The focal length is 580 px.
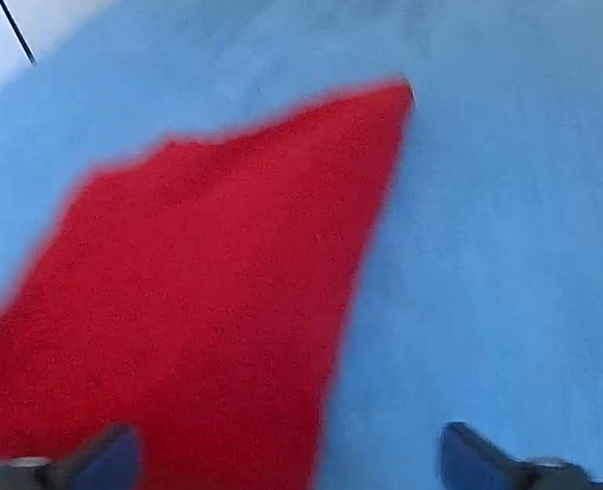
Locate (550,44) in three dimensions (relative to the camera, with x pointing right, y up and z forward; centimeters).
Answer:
(20.8, 17.3, 44.0)

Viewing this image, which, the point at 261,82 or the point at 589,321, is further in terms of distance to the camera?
the point at 261,82

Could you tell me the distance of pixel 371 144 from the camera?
14.23 inches

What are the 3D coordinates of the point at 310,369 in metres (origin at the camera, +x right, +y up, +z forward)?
(0.004, -0.053, 0.243)

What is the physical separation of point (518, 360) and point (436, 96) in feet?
0.836

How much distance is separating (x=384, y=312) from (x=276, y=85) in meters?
0.328

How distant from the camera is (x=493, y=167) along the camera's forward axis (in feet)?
1.072

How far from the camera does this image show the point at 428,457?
0.198 meters

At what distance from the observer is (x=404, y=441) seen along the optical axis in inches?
8.10

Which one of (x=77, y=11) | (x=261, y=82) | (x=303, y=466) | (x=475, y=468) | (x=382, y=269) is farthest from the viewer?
(x=77, y=11)

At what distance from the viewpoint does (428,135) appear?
0.376 m

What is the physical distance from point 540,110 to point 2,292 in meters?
0.400

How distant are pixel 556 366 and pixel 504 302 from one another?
4.3 centimetres

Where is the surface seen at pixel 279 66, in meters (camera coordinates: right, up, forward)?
(-0.021, 0.180, 0.569)

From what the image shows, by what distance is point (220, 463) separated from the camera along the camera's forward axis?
215 millimetres

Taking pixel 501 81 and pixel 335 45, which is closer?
pixel 501 81

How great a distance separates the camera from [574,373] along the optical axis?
0.202 meters

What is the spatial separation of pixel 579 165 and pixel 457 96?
0.132 meters

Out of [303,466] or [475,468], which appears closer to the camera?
[475,468]

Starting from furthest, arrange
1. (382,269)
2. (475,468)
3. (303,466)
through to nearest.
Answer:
(382,269) → (303,466) → (475,468)

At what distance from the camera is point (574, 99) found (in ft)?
1.187

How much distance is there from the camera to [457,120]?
381 millimetres

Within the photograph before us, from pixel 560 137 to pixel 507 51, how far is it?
0.154m
